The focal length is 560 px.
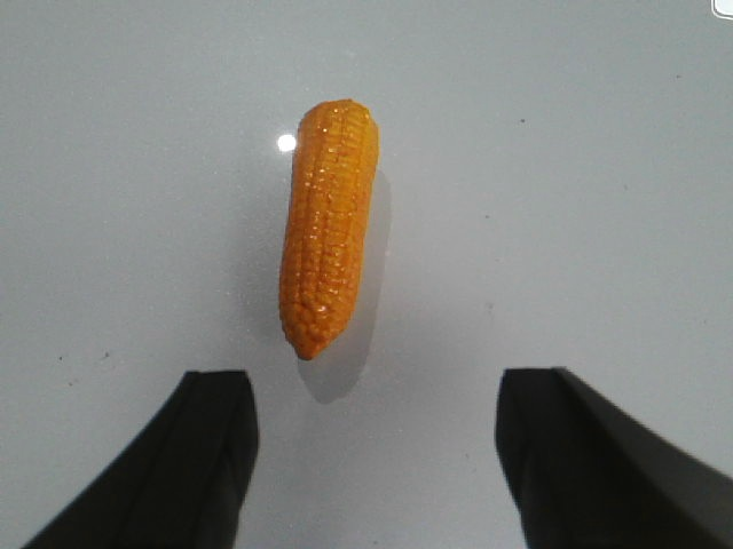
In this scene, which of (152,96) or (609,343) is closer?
(609,343)

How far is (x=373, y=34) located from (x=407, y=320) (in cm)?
18.7

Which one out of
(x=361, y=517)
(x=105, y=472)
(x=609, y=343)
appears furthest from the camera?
(x=609, y=343)

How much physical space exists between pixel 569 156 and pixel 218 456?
0.29 m

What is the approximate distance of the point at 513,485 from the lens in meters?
0.10

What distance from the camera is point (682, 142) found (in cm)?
32.7

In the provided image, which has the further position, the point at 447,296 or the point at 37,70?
the point at 37,70

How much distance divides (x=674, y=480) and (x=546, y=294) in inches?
9.11

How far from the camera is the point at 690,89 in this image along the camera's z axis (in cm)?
33.9

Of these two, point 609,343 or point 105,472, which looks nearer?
point 105,472

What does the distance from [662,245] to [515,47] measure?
149 millimetres

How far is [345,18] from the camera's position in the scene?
364 mm

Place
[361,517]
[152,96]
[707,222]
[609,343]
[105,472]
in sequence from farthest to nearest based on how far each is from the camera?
[152,96]
[707,222]
[609,343]
[361,517]
[105,472]

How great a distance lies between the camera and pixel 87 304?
30.2 centimetres

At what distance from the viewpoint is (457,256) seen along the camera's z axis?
0.31 meters

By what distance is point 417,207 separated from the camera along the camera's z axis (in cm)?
31.7

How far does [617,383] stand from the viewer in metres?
0.28

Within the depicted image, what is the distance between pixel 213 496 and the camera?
8.1 cm

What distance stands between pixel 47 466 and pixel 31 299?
8.7 centimetres

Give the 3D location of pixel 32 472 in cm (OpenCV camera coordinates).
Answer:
(-15.9, 10.2, 27.3)

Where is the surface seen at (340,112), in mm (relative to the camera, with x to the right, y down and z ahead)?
(-11, -76, 289)

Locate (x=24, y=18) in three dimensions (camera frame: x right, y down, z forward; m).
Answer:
(-0.220, -0.158, 0.370)

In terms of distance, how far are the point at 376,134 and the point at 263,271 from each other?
0.311 ft
